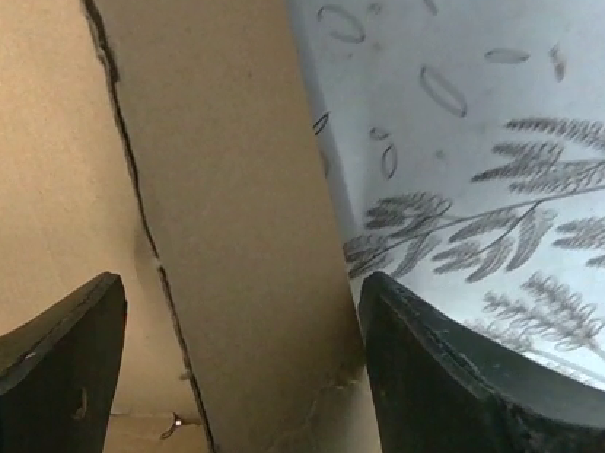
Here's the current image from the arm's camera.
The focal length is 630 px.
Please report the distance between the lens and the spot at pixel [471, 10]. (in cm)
12.1
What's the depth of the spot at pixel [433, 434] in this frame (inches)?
3.7
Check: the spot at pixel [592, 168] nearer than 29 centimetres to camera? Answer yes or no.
Yes
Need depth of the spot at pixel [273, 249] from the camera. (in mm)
129
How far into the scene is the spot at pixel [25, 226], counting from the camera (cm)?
18.0
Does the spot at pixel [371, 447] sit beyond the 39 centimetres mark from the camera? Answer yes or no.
No
